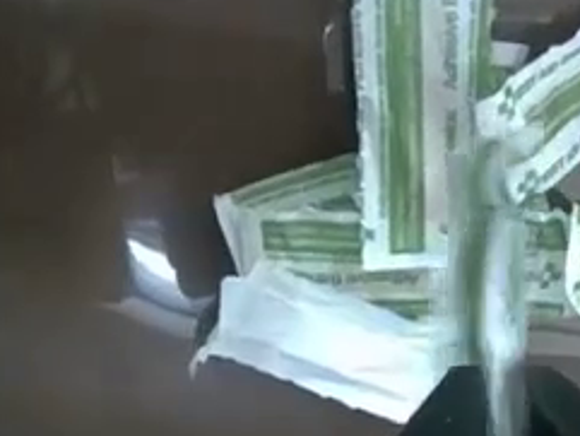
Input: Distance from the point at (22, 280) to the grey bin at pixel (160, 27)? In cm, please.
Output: Approx. 5.0 cm
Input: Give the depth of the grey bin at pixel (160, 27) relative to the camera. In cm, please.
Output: Approx. 14.0 cm
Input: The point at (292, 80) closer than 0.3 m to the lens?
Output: Yes
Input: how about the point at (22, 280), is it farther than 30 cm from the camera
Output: No
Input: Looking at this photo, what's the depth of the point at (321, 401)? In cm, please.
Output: Approx. 15.7 cm
